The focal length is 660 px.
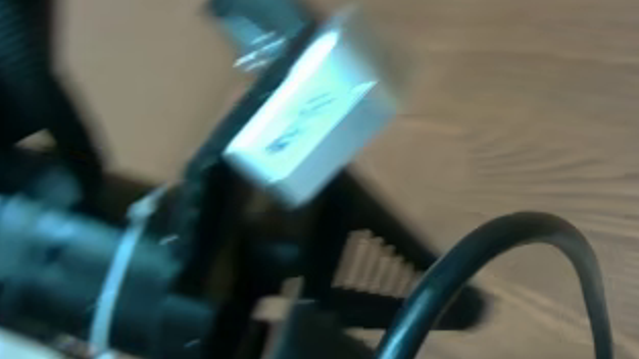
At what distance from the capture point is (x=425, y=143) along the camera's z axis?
66.4cm

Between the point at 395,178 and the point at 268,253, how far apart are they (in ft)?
1.568

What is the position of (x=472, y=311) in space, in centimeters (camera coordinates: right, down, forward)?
(5.8, 5.0, 24.6)

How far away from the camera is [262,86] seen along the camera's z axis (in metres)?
0.165

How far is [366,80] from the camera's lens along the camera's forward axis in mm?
159

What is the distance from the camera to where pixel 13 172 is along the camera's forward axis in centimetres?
19.9

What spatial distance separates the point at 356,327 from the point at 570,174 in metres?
0.339

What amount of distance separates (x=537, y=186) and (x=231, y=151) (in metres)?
0.427

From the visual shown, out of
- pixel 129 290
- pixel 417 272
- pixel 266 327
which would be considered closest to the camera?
pixel 129 290

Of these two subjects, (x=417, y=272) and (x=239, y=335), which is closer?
(x=239, y=335)

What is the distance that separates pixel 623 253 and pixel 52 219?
1.322 feet

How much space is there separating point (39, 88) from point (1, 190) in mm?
36

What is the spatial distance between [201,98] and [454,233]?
0.536 metres

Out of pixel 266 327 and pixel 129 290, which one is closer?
pixel 129 290

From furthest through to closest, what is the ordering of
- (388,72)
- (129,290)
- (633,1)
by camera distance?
1. (633,1)
2. (129,290)
3. (388,72)

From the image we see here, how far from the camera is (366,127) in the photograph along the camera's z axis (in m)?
0.164

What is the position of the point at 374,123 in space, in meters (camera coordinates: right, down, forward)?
(0.014, -0.013, 0.164)

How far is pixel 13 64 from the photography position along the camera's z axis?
0.580 ft

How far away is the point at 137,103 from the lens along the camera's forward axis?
946mm

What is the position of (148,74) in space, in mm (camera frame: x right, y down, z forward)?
(-233, -141, 942)

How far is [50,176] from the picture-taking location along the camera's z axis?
20.1 cm

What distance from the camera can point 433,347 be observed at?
1.741 feet

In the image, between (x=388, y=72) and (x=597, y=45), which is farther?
(x=597, y=45)
